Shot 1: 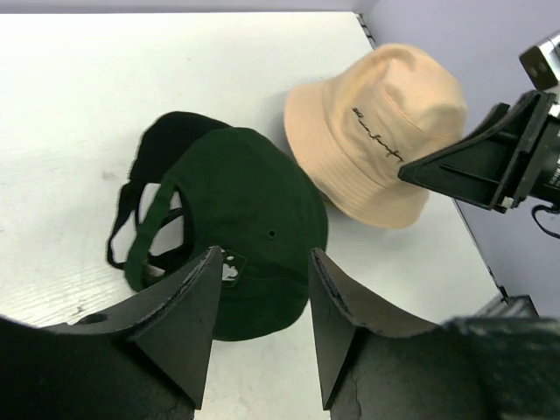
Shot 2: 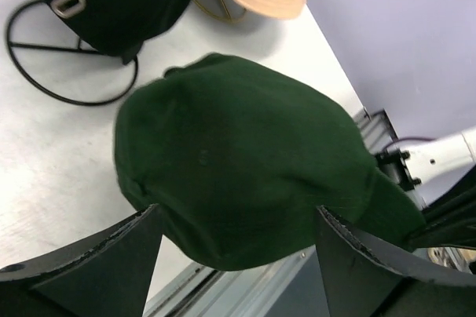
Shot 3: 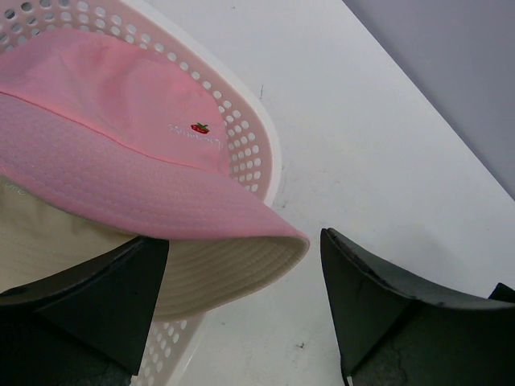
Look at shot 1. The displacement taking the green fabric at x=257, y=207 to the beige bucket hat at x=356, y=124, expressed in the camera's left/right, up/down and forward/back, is 11.4 cm right, 10.9 cm up and 18.7 cm forward.
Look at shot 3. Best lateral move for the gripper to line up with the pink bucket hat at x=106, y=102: left.
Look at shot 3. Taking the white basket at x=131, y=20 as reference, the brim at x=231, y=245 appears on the right side in the photo.
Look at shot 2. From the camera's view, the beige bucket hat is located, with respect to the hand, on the right.
